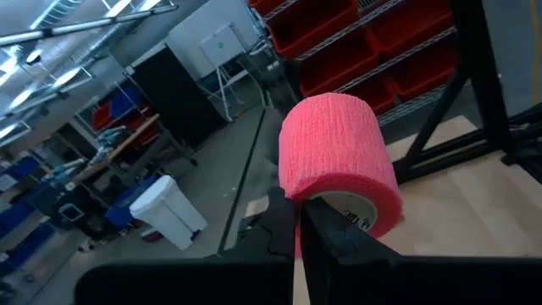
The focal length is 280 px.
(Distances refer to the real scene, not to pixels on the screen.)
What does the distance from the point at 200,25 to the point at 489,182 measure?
4945 millimetres

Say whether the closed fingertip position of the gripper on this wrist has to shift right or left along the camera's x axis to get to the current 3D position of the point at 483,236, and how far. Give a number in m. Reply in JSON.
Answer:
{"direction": "right", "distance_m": 0.369}

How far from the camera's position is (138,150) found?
3805 mm

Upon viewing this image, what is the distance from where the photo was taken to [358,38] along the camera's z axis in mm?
1840

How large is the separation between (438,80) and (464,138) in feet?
4.499

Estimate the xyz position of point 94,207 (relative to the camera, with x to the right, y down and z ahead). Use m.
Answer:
(-2.281, 0.667, 3.479)

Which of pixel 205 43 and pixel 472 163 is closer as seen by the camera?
pixel 472 163

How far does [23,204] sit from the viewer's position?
4.330 meters

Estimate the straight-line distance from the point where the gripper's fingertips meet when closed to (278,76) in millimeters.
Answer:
477

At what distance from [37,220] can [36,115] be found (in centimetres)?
180.3

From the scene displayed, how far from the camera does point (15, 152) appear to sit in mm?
4584

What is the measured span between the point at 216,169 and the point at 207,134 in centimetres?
141.9

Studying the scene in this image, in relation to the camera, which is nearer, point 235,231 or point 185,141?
point 235,231

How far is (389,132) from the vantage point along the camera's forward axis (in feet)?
6.918

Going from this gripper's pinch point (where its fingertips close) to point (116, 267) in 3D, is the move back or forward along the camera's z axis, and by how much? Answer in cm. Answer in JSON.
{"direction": "back", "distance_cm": 7.4}

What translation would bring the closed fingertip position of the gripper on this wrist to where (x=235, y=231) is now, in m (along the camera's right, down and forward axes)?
(-0.334, 0.639, 2.244)

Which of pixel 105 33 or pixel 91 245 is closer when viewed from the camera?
pixel 91 245

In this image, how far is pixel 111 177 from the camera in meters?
3.570

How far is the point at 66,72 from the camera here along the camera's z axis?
4922 mm

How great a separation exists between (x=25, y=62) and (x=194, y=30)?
2.630 metres

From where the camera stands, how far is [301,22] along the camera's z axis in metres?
1.823

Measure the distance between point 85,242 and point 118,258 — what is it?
4.161 feet

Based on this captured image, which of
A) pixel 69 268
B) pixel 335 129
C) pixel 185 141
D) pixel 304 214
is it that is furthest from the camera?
pixel 185 141

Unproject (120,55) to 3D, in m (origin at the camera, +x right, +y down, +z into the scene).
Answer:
(-2.940, -1.924, 5.259)

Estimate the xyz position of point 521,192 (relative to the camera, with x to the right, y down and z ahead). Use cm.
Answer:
(46.9, 7.1, 51.2)

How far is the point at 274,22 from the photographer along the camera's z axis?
5.816 ft

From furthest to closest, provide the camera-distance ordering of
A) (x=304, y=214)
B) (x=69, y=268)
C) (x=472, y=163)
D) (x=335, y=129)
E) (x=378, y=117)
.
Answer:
(x=69, y=268) → (x=378, y=117) → (x=472, y=163) → (x=335, y=129) → (x=304, y=214)
